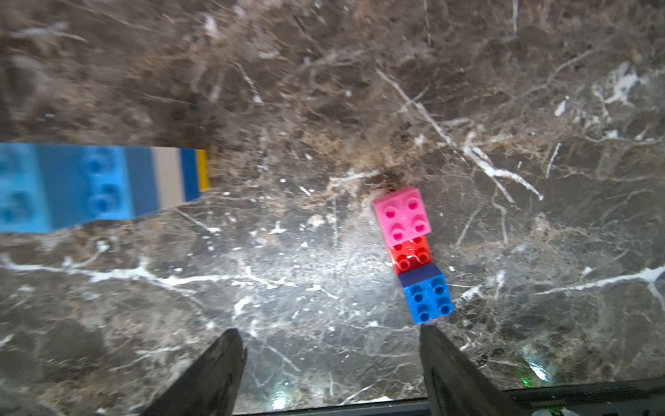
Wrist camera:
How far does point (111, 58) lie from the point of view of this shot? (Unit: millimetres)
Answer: Approximately 185 mm.
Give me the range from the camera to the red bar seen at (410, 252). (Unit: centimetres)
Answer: Close to 19.1 cm.
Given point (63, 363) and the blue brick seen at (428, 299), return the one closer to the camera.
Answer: The blue brick seen at (428, 299) is nearer the lens.
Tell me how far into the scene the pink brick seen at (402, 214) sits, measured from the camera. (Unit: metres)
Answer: Roughly 0.166 m from the viewpoint.
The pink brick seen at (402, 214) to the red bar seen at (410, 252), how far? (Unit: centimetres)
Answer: Roughly 4.1 cm.
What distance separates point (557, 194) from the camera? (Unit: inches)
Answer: It's about 7.9 in away.
